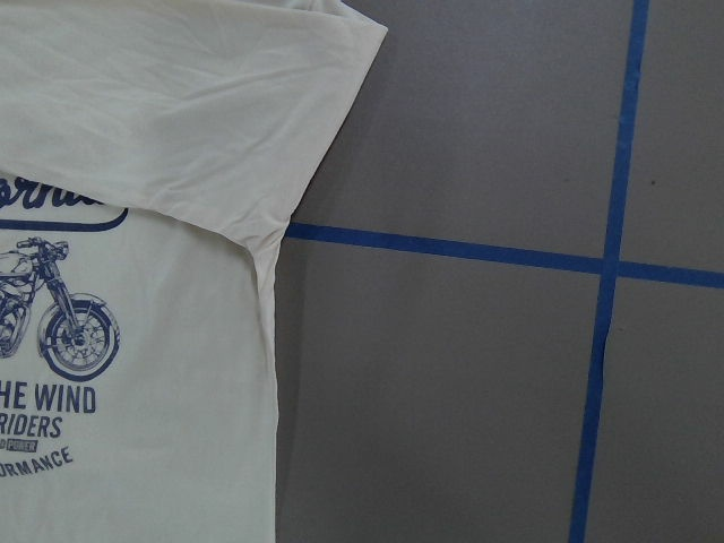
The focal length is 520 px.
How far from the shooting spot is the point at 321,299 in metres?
0.332

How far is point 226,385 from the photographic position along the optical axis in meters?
0.328

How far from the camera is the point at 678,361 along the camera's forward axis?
1.082 ft

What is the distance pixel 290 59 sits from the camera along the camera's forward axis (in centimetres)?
33.3

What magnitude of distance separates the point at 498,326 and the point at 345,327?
97mm

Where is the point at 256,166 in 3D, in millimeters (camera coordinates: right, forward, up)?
(-67, 327, 64)

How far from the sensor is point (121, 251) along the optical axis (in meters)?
0.330

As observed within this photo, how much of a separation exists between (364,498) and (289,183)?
203mm

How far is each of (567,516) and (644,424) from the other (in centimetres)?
7.5

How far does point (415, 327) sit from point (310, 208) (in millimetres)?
101

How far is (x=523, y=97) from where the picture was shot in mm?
333

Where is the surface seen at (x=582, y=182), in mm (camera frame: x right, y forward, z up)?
(139, 332, 55)

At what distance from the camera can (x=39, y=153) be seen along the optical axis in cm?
32.8

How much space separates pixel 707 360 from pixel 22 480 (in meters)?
0.440

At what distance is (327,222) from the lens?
33.3cm

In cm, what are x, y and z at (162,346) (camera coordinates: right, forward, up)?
(-12.6, 32.9, -4.8)

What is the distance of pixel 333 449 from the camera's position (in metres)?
0.331

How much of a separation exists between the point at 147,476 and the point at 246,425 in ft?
0.232
